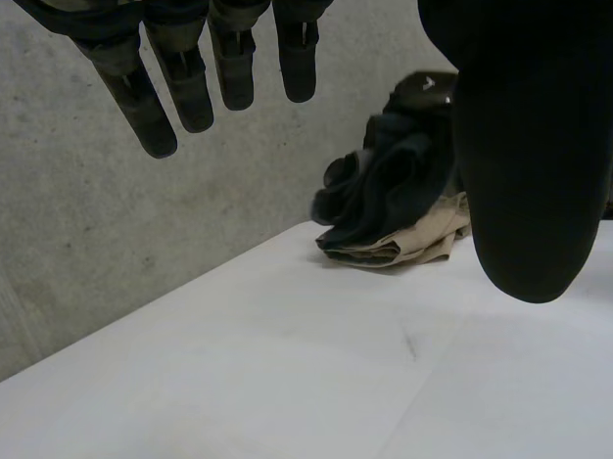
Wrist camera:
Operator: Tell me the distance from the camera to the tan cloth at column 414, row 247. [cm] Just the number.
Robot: 58
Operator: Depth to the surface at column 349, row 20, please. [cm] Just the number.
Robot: 117
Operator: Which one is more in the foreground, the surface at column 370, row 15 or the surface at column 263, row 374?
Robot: surface at column 263, row 374
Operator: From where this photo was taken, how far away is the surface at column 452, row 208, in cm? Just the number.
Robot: 66
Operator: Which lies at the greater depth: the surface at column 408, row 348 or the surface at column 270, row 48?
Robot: surface at column 270, row 48
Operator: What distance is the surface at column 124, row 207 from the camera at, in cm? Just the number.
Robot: 68
